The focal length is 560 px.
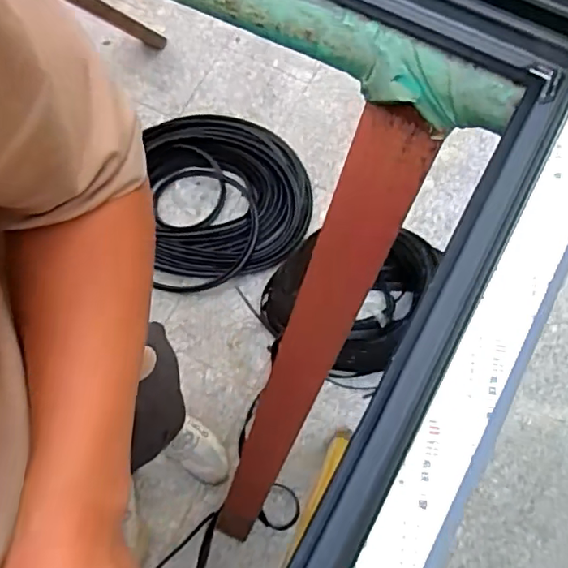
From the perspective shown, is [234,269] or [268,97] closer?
[234,269]

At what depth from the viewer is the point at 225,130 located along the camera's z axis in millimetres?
1675

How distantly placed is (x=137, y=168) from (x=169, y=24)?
1.698 meters

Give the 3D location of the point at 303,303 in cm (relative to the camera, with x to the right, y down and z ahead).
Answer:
(2.5, 2.5, 72.5)

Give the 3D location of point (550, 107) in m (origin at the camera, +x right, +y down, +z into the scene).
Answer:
(0.215, -0.142, 0.450)

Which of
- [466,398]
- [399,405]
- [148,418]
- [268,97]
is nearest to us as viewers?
[466,398]

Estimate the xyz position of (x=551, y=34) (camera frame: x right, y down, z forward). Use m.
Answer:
(0.210, -0.196, 0.440)

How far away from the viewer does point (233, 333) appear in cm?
153.0

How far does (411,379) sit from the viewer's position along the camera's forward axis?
1.255ft

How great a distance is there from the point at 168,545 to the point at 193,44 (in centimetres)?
146.8

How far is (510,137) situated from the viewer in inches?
17.57

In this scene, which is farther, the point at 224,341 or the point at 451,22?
the point at 224,341

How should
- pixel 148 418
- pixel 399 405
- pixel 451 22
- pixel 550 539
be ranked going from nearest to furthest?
pixel 399 405 < pixel 451 22 < pixel 148 418 < pixel 550 539

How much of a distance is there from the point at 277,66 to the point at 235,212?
54.2 centimetres

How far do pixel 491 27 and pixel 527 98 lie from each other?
0.066 metres

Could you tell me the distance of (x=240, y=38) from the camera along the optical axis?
177.1 cm

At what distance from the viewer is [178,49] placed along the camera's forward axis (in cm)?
179.2

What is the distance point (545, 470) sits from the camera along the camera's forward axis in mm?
1421

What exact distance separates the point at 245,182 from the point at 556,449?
1.100 meters

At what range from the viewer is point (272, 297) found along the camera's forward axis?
1.515 meters

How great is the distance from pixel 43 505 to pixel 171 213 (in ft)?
4.454

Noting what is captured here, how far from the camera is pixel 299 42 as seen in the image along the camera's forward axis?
50.0 centimetres

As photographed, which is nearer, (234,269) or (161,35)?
(234,269)
